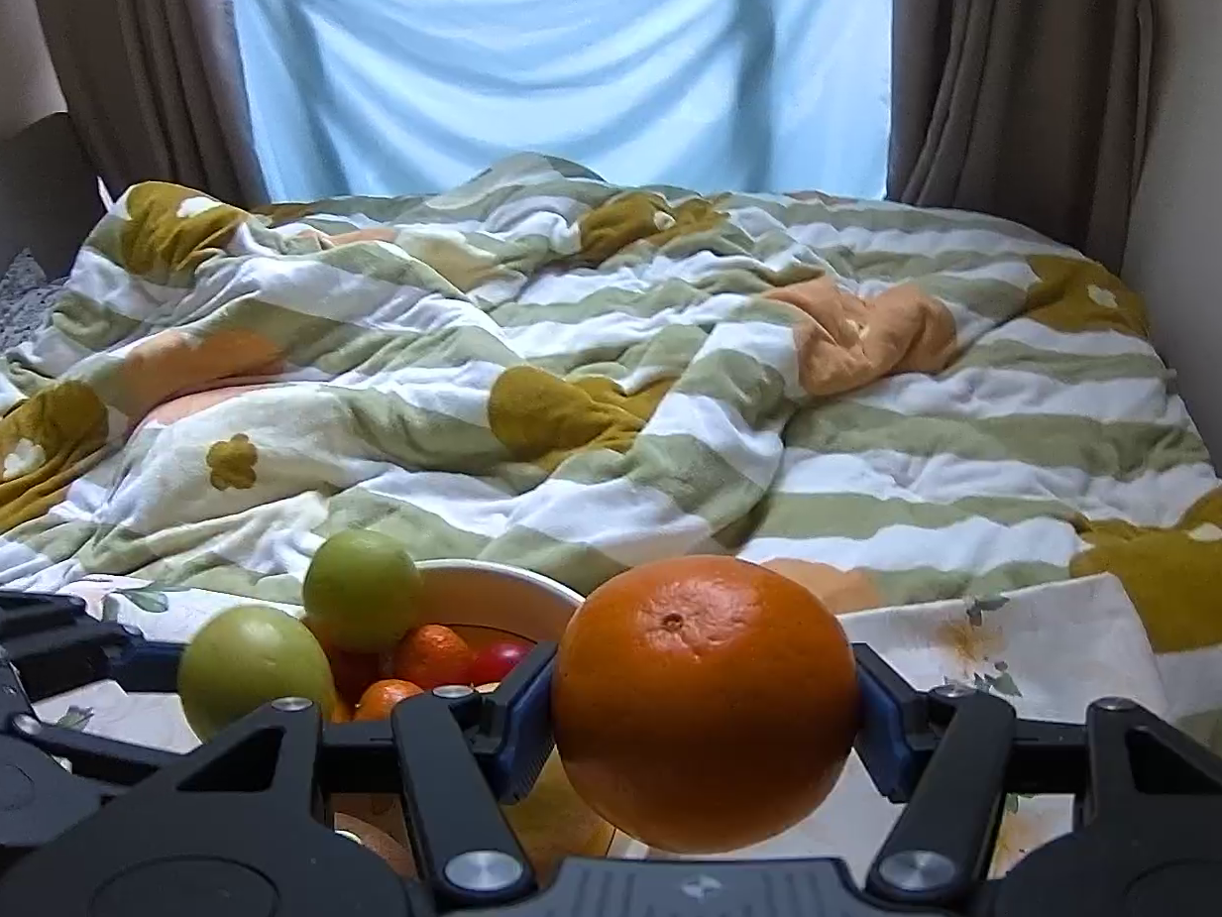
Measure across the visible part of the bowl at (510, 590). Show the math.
True size ≈ 2.9 cm
Edge pixels: (492, 629), (503, 565)
Apparent size = √((503 − 492)² + (629 − 565)²) = 65 px
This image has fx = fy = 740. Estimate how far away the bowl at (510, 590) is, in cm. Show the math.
Depth = focal length × true size / apparent size = 740 × 2.9 / 65 = 33.0 cm
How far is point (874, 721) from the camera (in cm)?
10.9
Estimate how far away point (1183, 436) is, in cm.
66.6
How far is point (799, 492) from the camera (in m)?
0.669
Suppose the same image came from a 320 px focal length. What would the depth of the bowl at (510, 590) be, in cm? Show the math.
Depth = focal length × true size / apparent size = 320 × 2.9 / 65 = 14.3 cm
